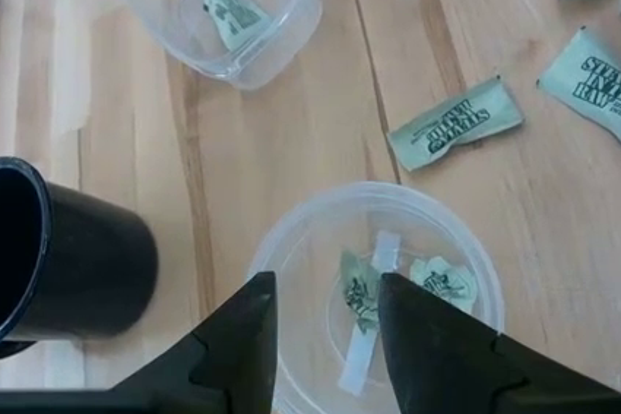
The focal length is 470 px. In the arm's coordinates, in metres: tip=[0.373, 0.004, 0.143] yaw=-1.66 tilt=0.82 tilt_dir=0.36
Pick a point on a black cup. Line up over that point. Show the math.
Black cup: at (40, 264)
Going straight down, the gripper lands at: (429, 344)
Error right in the image ~ -0.160 m
Error up in the image ~ 0.035 m
Image right, in the arm's axes = (cos(yaw), sin(yaw)) = (cos(-1.66), sin(-1.66)) = (-0.089, -0.996)
Image up, in the arm's axes = (-sin(yaw), cos(yaw)) = (0.996, -0.089)
Move = error right * image right + error up * image up = -0.160 * (-0.089, -0.996) + 0.035 * (0.996, -0.089) = (0.049, 0.156) m
Target = tip + move = (0.373, 0.004) + (0.049, 0.156) = (0.422, 0.160) m
Length of the move = sqrt(0.049**2 + 0.156**2) = 0.164 m
Lined up already (within 0.02 m)? 0.164 >= 0.02, so no
